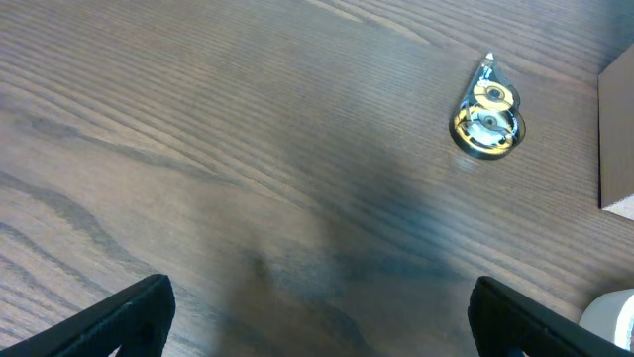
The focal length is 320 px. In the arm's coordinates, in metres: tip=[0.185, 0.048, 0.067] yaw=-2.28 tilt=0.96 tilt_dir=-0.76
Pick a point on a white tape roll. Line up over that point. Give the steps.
White tape roll: pixel (608, 315)
Spot straight below the gripper: (306, 319)
Gap right in the image ≈ 0.147 m
Gap up in the image ≈ 0.001 m
Image right, in the arm's axes = (cos(yaw), sin(yaw)) = (cos(-2.28), sin(-2.28)) = (-0.651, -0.759)
Image up, in the arm's axes = (-sin(yaw), cos(yaw)) = (0.759, -0.651)
Move = gap right · image right + gap up · image up = 0.147 · (-0.651, -0.759) + 0.001 · (0.759, -0.651) = (-0.095, -0.112) m
Target = tip + move = (0.185, 0.048) + (-0.095, -0.112) = (0.090, -0.064) m
Length of the move = √((-0.095)² + (-0.112)²) = 0.147 m
Lined up to begin with (within 0.02 m)? 0.147 ≥ 0.02, so no
